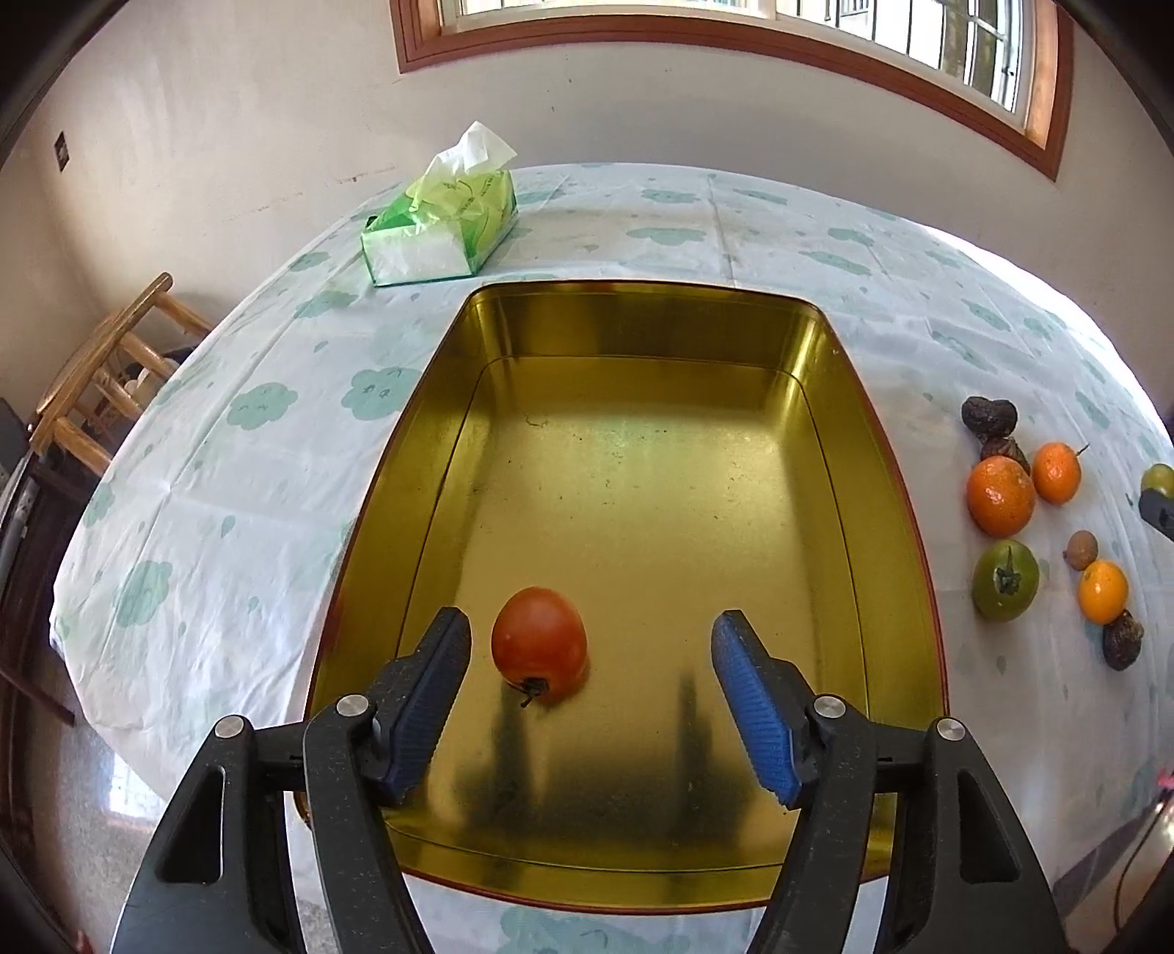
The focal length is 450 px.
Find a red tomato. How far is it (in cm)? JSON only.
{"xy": [540, 643], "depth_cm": 12.7}
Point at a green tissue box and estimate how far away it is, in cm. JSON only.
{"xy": [441, 221], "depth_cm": 27.1}
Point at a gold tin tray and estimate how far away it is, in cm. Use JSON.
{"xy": [874, 470], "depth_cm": 14.7}
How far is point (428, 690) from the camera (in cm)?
8.4
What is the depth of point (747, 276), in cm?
29.7
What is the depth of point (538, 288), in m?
0.202
